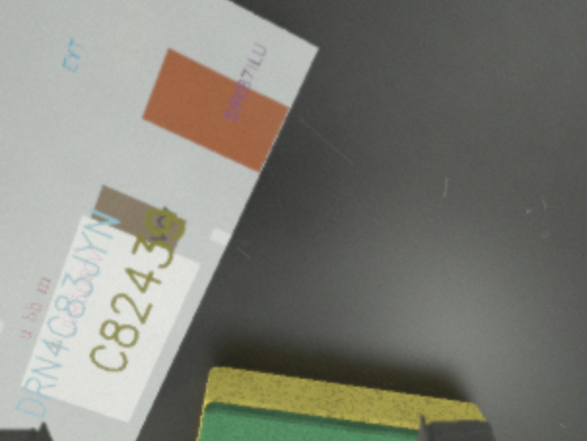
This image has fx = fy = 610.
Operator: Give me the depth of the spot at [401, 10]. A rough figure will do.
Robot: The spot at [401, 10] sits about 187 millimeters away.
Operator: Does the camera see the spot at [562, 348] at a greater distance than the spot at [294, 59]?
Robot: Yes.
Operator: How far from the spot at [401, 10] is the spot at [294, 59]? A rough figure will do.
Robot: Roughly 50 millimeters.
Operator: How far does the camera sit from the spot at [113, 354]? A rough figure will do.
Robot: That's 177 millimeters.
